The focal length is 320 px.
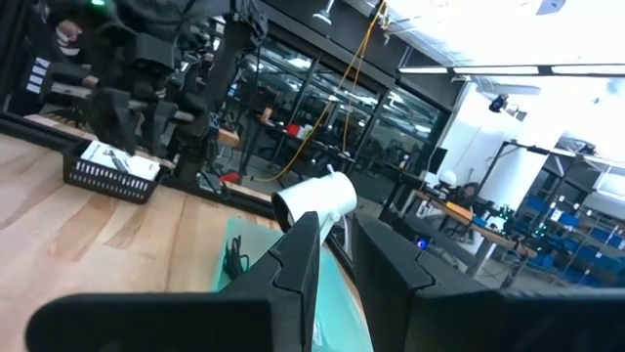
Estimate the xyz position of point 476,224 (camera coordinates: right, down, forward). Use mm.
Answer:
(1514, 459, 2903)

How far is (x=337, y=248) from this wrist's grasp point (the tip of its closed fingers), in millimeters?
666

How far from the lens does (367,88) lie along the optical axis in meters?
4.501

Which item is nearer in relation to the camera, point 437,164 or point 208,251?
point 208,251

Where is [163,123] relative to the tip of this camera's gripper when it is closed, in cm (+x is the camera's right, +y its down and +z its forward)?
(-20.0, -8.4, 29.9)

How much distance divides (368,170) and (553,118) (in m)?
2.535

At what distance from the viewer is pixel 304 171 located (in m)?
4.328

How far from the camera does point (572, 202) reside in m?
4.127

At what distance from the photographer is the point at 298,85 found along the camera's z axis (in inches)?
167.44

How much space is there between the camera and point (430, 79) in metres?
4.662

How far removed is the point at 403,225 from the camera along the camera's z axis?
3.436 metres

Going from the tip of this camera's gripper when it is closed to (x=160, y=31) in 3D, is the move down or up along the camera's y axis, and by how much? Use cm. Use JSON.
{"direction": "up", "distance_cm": 19.6}

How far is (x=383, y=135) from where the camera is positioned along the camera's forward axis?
4662 millimetres

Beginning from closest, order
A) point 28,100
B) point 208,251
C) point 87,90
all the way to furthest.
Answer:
point 87,90 < point 208,251 < point 28,100

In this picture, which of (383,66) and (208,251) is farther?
(383,66)

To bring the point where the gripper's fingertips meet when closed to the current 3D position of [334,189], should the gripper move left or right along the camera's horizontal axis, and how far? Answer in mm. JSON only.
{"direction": "right", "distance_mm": 37}

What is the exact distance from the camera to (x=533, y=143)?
172.04 inches

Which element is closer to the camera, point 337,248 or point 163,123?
point 163,123

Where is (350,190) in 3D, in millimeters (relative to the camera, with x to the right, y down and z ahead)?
(82, 33, 668)

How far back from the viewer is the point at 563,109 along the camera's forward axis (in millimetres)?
4131

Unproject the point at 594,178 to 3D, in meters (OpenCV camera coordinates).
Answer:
(3.683, 0.055, 4.091)

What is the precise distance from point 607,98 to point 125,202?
4.906 m

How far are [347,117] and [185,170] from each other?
3.967m

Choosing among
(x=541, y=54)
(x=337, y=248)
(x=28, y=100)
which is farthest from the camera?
(x=541, y=54)

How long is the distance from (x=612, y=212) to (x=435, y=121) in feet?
7.982

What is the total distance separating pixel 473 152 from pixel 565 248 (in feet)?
5.399

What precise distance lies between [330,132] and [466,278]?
4471mm
